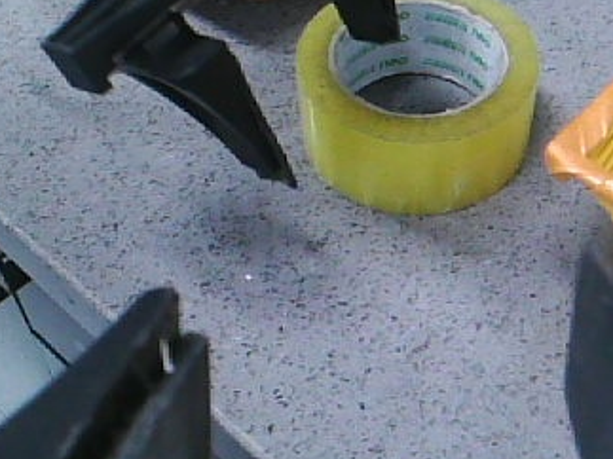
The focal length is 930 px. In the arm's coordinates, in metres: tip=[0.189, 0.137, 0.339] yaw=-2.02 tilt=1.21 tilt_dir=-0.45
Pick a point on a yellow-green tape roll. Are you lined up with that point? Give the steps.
Yellow-green tape roll: at (397, 162)
Where the gripper would land, going straight down: below the picture
Offset right in the picture ~ 0.009 m
Offset up in the picture ~ 0.212 m
Picture right, in the arm's axes = (cos(yaw), sin(yaw)) = (cos(-2.02), sin(-2.02)) = (-0.434, -0.901)
Picture up, in the arm's axes = (-sin(yaw), cos(yaw)) = (0.901, -0.434)
Move = offset right * picture right + offset up * picture up = 0.009 * (-0.434, -0.901) + 0.212 * (0.901, -0.434) = (0.187, -0.100) m
Goal = tip + move = (0.189, 0.137) + (0.187, -0.100) = (0.376, 0.037) m
Distance to move = sqrt(0.187**2 + (-0.100)**2) = 0.212 m
Lined up (within 0.02 m)? 0.212 >= 0.02, so no
